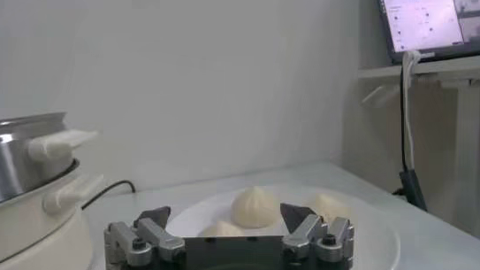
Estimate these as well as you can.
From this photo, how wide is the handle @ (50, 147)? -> Approx. 28 mm
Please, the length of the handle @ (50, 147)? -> Approx. 82 mm
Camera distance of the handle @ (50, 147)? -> Approx. 312 mm
